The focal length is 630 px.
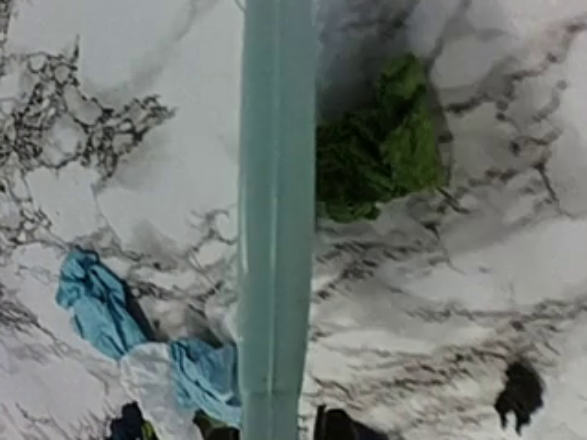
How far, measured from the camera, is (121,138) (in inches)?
10.14

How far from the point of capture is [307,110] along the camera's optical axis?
3.75 inches

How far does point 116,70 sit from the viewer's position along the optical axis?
0.798ft

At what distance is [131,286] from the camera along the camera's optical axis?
0.297 meters

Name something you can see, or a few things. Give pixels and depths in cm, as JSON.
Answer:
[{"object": "mint-green hand brush", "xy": [277, 246], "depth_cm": 9.3}]

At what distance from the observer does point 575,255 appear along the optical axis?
17.6 cm

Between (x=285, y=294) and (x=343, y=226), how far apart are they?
0.125 m

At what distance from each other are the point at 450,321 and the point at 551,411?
0.049 m

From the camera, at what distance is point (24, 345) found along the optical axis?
39.8cm

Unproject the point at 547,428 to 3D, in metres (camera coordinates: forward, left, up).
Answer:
(0.206, -0.090, -0.075)

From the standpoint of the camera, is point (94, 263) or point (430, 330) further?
point (94, 263)

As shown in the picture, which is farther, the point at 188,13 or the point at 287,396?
the point at 188,13

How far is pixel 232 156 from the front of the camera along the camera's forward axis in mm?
230

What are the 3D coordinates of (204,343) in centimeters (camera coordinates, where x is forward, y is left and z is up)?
(27.0, 3.8, -5.4)

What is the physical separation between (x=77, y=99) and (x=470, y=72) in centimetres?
17.3

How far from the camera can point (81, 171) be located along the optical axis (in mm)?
283

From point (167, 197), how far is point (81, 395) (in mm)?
193

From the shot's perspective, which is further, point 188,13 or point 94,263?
point 94,263
